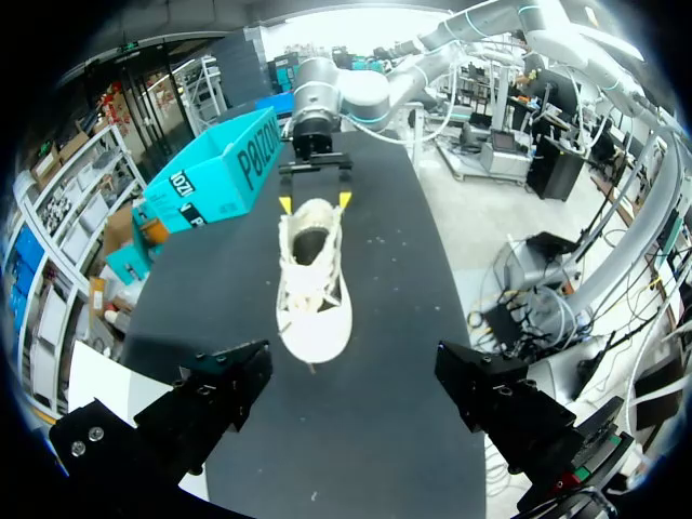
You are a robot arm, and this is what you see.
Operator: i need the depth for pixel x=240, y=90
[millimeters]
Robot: About 1209 mm.
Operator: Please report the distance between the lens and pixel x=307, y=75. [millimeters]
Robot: The depth is 349 mm.
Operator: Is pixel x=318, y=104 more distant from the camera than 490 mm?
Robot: nope
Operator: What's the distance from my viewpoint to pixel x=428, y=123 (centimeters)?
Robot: Its depth is about 254.1 cm.
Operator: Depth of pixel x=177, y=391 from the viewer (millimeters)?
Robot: I'd estimate 49 mm.
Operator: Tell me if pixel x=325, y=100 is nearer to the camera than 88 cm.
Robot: yep
